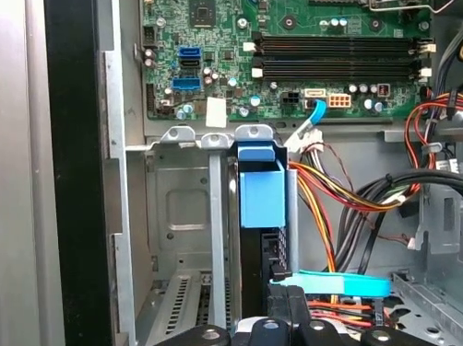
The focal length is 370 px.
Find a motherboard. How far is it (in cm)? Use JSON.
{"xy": [265, 27], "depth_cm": 31.0}
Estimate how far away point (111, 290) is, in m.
0.154
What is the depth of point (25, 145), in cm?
31.2
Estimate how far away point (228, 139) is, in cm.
17.1
